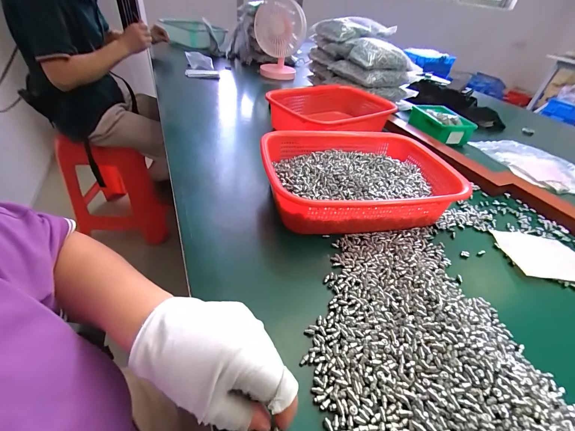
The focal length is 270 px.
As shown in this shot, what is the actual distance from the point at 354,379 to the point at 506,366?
13.7cm

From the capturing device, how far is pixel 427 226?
0.408 meters

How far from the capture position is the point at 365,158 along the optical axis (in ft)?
1.593

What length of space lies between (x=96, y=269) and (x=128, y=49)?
894 millimetres

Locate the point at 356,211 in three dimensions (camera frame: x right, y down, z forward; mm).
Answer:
(87, -5, 342)

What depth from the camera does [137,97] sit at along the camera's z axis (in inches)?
42.81

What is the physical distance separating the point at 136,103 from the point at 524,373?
133.2 centimetres

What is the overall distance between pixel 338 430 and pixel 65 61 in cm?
104.0

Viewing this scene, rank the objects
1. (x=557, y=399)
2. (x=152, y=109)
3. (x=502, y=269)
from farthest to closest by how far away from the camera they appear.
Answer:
(x=152, y=109) → (x=502, y=269) → (x=557, y=399)

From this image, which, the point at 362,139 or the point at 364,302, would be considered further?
the point at 362,139

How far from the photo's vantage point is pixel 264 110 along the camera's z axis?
3.626ft

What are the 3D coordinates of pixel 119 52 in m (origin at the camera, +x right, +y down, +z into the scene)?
(-0.522, -0.509, 0.845)

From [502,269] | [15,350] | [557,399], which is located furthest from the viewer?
[502,269]

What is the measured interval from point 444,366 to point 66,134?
1.277 metres

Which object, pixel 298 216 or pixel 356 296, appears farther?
pixel 298 216

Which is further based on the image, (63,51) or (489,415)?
(63,51)

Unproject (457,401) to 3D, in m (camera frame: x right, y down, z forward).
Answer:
(0.138, 0.152, 0.221)

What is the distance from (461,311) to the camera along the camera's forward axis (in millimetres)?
283

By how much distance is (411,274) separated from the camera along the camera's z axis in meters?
0.320

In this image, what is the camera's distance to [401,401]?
0.223 meters

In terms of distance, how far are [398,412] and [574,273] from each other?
1.092 feet

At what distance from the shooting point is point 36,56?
0.718 meters

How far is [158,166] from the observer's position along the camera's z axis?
111.4cm
